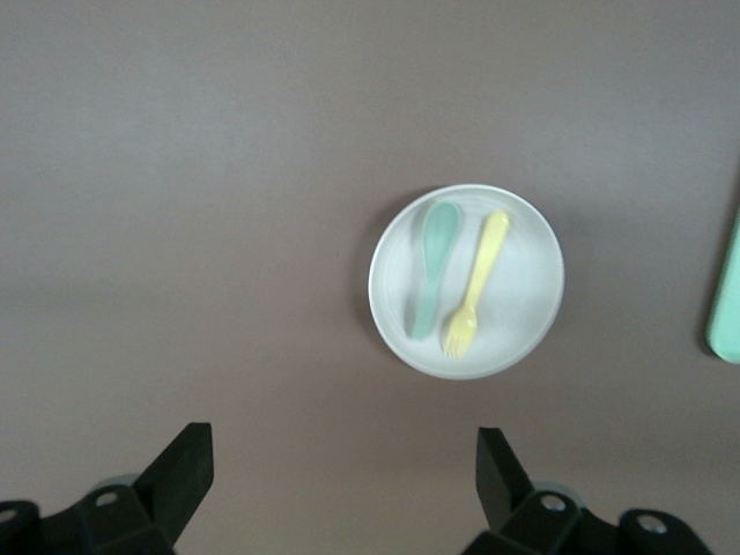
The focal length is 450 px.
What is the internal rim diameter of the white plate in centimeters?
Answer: Approx. 20 centimetres
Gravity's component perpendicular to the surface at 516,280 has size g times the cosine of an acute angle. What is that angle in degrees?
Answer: Approx. 4 deg
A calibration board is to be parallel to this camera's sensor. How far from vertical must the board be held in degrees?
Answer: Approx. 76 deg
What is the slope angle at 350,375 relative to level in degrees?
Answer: Approx. 0 deg
